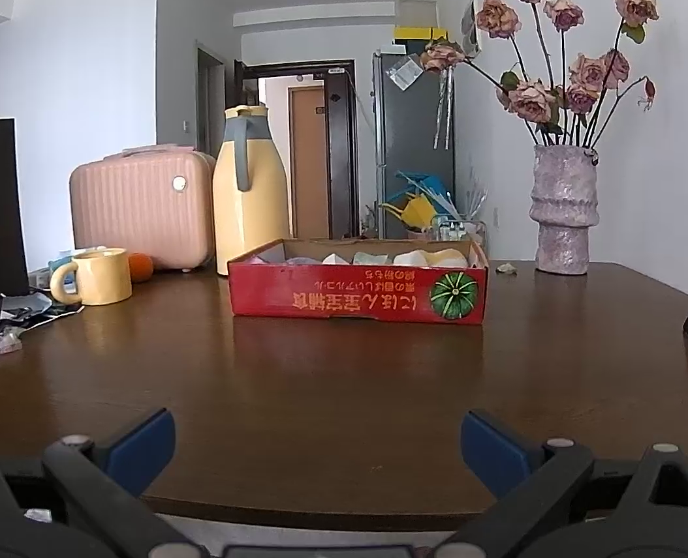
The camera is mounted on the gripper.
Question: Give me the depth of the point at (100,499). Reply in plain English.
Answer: Relative to the camera, the point at (100,499) sits at a depth of 6.9 centimetres.

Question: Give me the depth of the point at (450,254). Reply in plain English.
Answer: Relative to the camera, the point at (450,254) sits at a depth of 73.5 centimetres.

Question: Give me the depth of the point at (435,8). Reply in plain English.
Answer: Relative to the camera, the point at (435,8) sits at a depth of 364.1 centimetres.

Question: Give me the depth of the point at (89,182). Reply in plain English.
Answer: Relative to the camera, the point at (89,182) sits at a depth of 87.3 centimetres.

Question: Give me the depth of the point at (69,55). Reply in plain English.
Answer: Relative to the camera, the point at (69,55) sits at a depth of 283.2 centimetres.

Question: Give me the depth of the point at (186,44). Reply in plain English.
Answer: Relative to the camera, the point at (186,44) sits at a depth of 335.6 centimetres.

